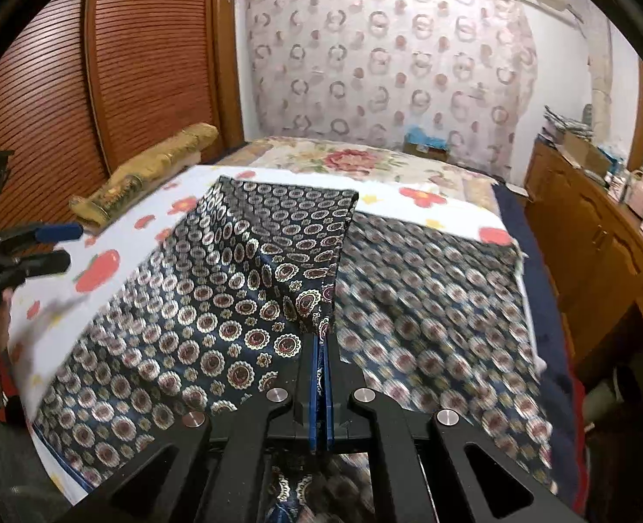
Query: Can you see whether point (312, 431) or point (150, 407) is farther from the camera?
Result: When point (312, 431) and point (150, 407) are compared by camera distance, the farther is point (150, 407).
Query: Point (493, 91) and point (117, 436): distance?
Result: Point (493, 91) and point (117, 436) sit about 212.2 centimetres from each other.
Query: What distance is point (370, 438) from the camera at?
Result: Point (370, 438) appears at a camera distance of 6.5 centimetres.
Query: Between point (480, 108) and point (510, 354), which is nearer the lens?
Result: Of point (510, 354) and point (480, 108), the lower depth value goes to point (510, 354).
